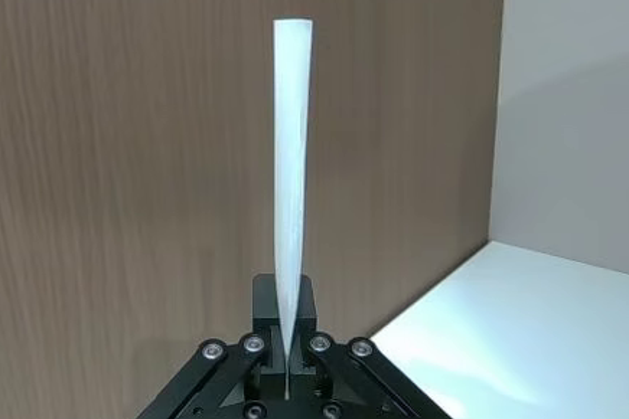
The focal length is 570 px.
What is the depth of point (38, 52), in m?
0.27
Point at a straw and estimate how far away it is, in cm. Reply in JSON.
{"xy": [290, 193], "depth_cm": 16.2}
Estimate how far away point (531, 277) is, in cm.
74.5
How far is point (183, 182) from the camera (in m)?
0.35
